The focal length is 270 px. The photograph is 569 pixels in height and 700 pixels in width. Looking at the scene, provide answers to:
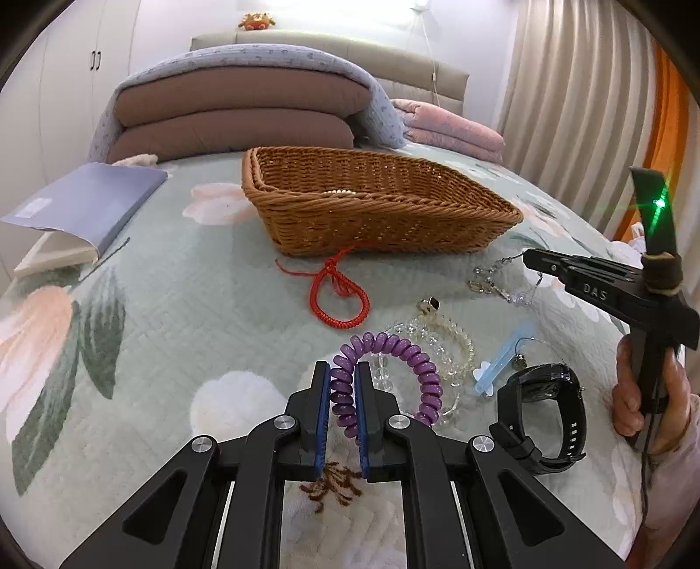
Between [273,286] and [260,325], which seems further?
[273,286]

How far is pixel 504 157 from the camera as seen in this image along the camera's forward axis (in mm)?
1737

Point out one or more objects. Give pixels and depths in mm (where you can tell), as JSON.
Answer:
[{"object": "dark stone", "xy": [429, 304]}, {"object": "floral green quilted bedspread", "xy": [175, 307], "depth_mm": 163}]

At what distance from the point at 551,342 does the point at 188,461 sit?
266mm

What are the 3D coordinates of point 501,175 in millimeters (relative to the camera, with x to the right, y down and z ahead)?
(673, -534, 930)

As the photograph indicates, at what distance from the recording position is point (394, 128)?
0.65m

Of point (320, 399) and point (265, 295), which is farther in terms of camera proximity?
point (265, 295)

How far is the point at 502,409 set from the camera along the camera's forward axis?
126 millimetres

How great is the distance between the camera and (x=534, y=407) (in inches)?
5.48

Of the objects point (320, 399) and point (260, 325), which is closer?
point (320, 399)

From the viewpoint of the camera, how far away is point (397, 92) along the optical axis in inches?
53.83

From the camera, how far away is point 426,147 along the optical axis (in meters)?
1.05

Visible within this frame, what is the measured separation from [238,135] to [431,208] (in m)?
0.53

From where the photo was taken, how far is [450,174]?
34.5 cm

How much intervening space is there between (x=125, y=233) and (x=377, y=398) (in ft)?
1.04

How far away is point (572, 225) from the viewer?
0.61 metres

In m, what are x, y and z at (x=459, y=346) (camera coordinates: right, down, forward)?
(0.079, 0.033, 0.174)

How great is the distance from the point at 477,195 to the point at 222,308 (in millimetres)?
323
